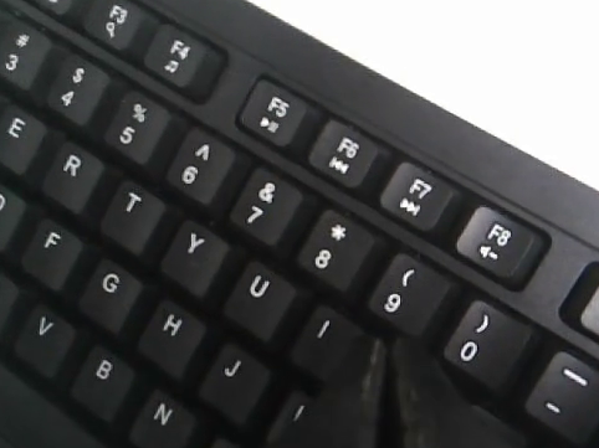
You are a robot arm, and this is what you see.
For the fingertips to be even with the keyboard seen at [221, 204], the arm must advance 38 mm.
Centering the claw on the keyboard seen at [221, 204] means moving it 38 mm left and 32 mm up.
